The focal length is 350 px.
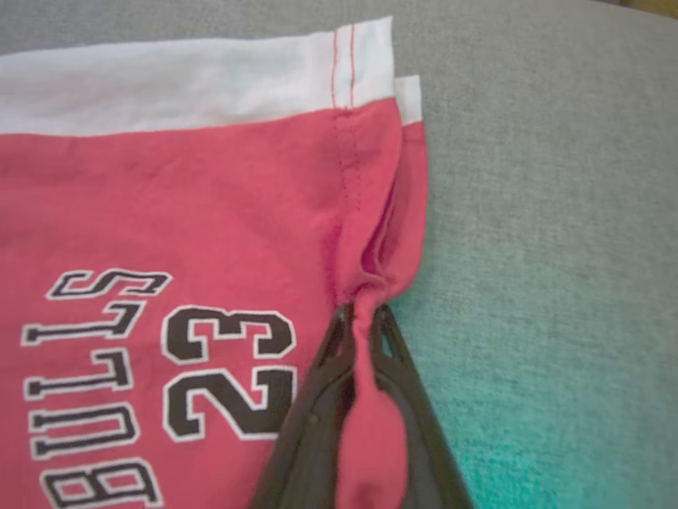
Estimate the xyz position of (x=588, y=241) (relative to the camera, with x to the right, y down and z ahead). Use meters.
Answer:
(0.080, -0.004, 0.108)

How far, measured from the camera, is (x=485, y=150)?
123 mm

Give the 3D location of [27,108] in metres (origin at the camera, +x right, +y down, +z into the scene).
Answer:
(-0.111, -0.052, 0.130)

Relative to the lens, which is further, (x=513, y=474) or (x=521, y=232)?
(x=521, y=232)

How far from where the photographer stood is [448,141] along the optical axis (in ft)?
0.412

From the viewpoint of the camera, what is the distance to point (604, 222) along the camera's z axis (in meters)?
0.109

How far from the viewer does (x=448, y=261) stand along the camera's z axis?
4.30 inches

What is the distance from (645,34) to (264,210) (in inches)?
6.87

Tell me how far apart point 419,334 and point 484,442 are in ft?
0.113

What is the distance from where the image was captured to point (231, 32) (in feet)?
0.522

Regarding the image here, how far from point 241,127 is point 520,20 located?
4.99 inches

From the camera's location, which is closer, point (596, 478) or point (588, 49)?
point (596, 478)

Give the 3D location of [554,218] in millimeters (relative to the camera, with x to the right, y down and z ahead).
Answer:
(71, -12, 111)

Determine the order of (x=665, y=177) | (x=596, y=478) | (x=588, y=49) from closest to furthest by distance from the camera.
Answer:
(x=596, y=478) < (x=665, y=177) < (x=588, y=49)

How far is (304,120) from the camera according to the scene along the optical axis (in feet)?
0.410

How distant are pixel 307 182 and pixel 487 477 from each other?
10.2cm

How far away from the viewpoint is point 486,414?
0.304 feet

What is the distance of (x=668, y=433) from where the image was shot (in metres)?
0.087

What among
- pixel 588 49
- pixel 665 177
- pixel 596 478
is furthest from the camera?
pixel 588 49

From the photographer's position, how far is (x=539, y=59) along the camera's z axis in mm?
138

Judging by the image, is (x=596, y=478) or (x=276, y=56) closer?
(x=596, y=478)

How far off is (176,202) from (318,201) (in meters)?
0.045

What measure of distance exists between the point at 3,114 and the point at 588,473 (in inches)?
8.79
